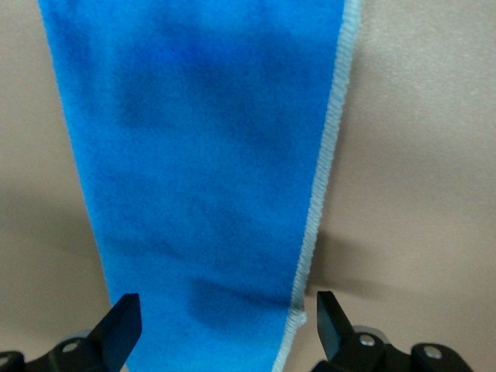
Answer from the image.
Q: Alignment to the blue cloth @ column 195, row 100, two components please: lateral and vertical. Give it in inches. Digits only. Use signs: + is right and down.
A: (-0.5, -4.0)
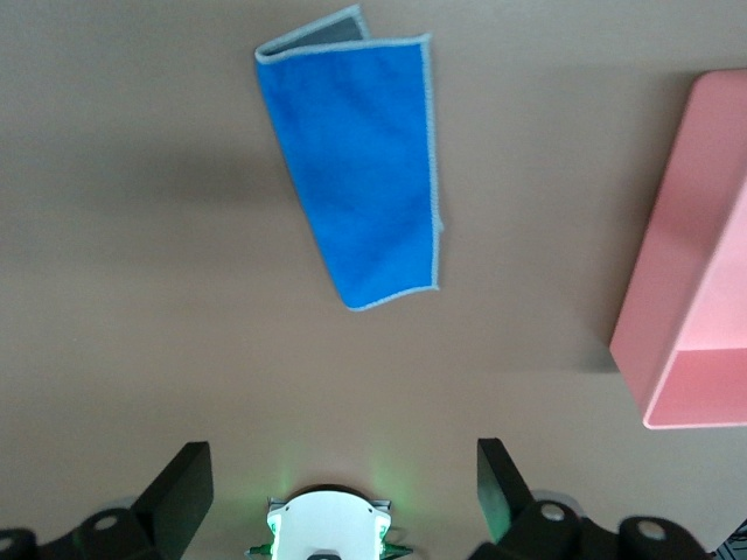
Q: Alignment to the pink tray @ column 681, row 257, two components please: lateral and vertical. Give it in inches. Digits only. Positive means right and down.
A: (+10.6, -2.2)
